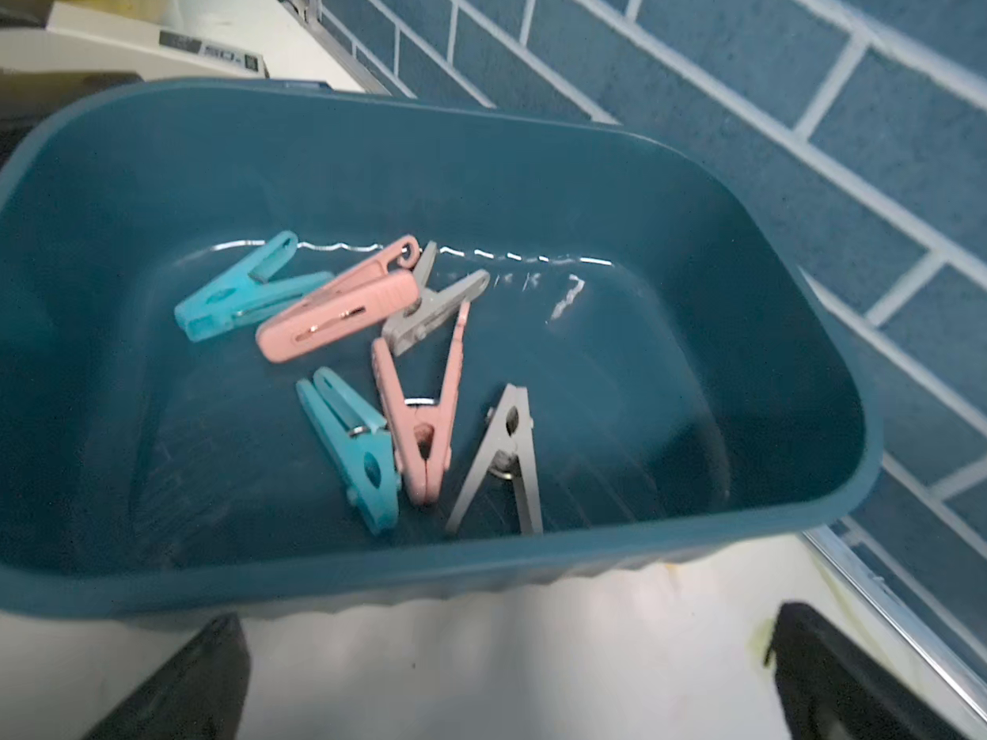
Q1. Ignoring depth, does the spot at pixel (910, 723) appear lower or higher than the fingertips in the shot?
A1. lower

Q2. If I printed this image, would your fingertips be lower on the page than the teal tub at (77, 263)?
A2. yes

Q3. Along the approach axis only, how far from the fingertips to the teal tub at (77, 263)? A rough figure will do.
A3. 8cm

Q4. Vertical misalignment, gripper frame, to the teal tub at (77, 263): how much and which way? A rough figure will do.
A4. 3cm up

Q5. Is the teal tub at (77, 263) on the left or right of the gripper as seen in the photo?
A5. left

